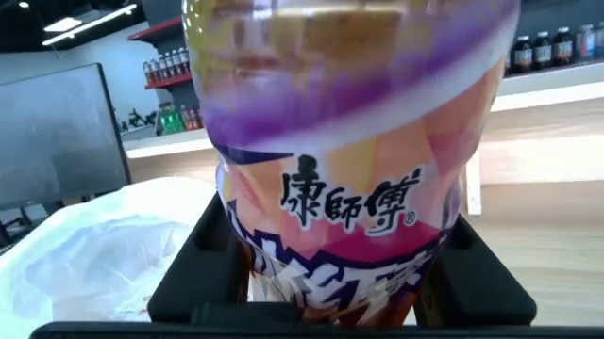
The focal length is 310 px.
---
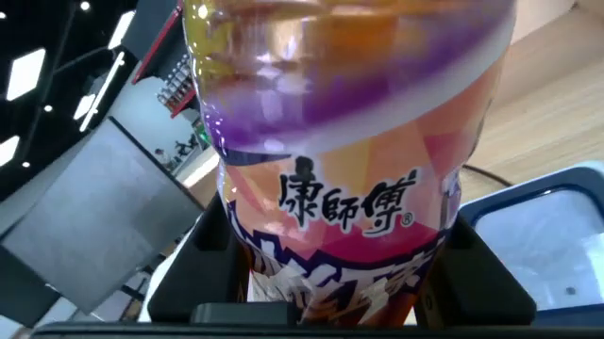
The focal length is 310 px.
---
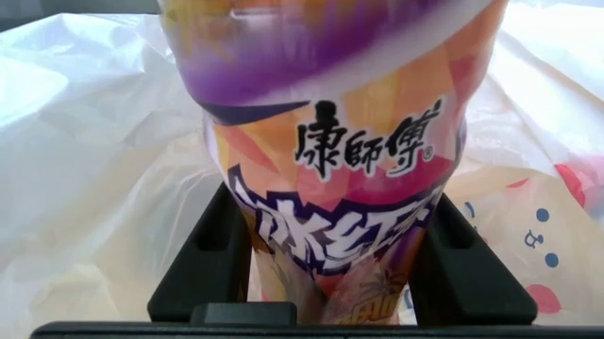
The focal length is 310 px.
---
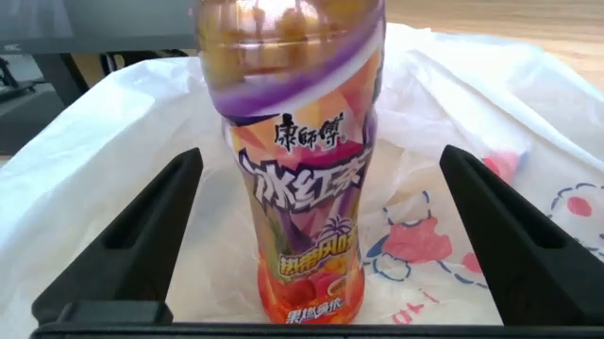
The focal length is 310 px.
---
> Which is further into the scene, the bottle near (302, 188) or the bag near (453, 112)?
the bag
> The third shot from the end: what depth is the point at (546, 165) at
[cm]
~28.4 cm
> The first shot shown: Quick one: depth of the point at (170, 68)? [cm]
~218.8 cm
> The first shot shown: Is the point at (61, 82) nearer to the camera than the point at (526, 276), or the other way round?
the point at (526, 276)
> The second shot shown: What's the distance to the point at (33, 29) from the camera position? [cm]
~303.1 cm
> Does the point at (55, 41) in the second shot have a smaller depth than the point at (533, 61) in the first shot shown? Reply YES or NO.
NO
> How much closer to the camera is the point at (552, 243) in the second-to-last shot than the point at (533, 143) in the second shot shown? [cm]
14.2 cm
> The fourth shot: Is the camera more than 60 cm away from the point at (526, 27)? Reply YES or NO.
NO
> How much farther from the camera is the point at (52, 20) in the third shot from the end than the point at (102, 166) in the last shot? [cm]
303.4 cm
